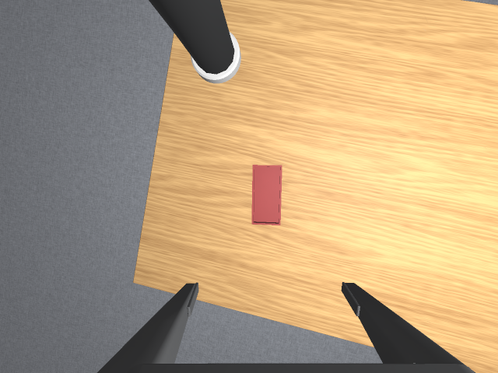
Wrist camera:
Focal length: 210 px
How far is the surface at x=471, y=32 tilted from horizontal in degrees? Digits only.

0

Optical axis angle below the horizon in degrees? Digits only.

83

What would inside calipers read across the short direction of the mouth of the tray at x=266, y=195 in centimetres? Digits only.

4.8

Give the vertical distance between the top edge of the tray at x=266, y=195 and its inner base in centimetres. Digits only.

0.9

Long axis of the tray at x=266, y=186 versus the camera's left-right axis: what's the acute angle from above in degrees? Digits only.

89

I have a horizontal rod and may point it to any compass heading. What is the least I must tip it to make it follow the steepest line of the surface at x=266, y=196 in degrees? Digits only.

0

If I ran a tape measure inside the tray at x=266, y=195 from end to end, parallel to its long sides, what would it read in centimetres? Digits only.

10.6

